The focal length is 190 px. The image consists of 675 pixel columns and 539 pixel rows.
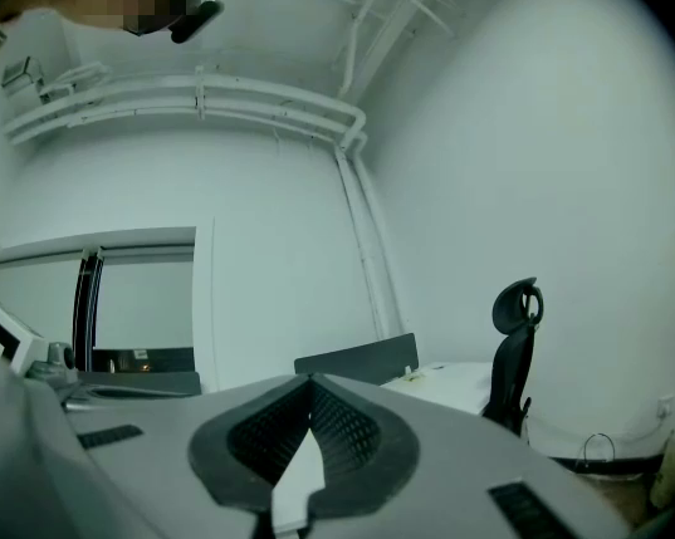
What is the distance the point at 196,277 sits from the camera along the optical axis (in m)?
0.823

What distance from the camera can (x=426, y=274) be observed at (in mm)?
1298

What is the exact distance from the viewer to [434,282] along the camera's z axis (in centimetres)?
125.2

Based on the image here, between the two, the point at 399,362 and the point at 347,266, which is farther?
the point at 347,266

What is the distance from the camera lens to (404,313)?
1288 millimetres

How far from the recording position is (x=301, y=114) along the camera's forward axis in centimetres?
133.9

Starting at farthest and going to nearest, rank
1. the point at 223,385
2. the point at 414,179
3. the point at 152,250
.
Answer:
1. the point at 414,179
2. the point at 152,250
3. the point at 223,385

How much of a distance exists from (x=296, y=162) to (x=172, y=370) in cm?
173.1

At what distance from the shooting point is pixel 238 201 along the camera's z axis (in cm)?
110.9

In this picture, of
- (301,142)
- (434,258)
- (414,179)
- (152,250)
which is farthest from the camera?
(301,142)

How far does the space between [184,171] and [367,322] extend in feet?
5.356

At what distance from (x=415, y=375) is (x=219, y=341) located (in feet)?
3.717

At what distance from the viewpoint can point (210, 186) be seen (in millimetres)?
1050

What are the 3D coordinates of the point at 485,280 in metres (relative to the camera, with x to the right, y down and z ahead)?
(0.873, 0.052, 0.994)

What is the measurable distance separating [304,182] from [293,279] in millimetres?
817

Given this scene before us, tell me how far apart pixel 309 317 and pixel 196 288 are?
641 mm

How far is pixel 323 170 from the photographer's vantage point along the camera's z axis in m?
1.596

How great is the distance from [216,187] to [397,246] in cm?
139.0

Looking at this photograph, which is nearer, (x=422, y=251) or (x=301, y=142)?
(x=422, y=251)

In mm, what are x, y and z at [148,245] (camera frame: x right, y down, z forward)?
(-1157, -175, 852)

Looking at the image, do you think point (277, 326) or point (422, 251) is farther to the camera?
point (422, 251)

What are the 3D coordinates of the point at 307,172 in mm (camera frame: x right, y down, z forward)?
(-235, -810, 1494)

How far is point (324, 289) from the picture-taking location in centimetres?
118.6
